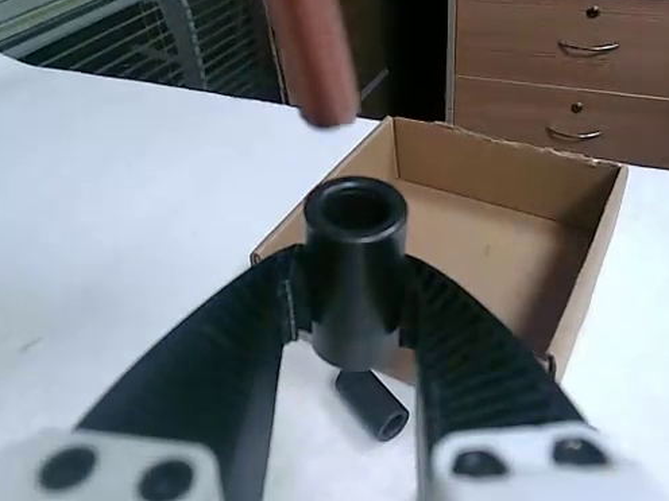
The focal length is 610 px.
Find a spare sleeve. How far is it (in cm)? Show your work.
Location: (372, 403)
Edge pixels: (355, 416), (386, 387)
Apparent span = √((386 - 355)² + (416 - 387)²) = 42 px
True span ≈ 1.9 cm
Distance from the camera = focal length · true span / apparent span = 610 · 1.9 / 42 = 27.6 cm
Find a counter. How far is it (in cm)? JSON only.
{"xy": [92, 190], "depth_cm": 45.0}
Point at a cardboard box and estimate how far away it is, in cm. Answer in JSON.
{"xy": [509, 159], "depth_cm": 38.0}
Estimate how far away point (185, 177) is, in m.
0.458
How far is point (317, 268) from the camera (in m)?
0.120
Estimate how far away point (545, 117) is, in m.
1.240
